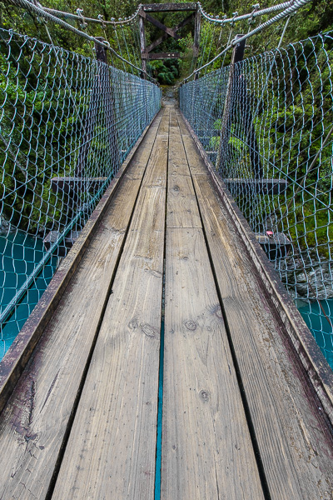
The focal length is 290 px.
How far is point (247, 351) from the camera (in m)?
1.090
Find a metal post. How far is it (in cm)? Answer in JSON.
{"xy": [229, 105], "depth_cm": 239.6}
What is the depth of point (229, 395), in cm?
99.2
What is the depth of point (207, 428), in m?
0.933
